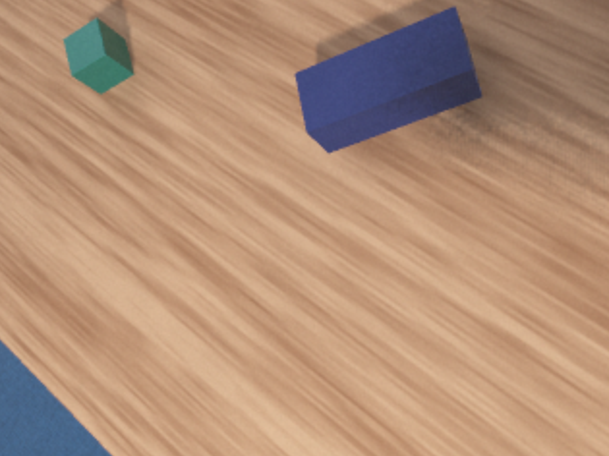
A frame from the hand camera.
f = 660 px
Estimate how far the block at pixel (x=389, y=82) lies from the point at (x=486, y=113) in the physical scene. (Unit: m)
approx 0.047 meters
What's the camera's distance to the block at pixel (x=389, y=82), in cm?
The camera is 29.9 centimeters from the block at pixel (x=389, y=82).
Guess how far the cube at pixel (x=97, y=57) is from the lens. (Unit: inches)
14.9 inches, roughly.
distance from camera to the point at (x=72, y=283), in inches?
It's 15.0 inches away.
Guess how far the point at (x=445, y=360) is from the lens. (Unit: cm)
28.4 centimeters, roughly.
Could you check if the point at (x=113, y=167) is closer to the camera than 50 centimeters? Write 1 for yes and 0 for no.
1
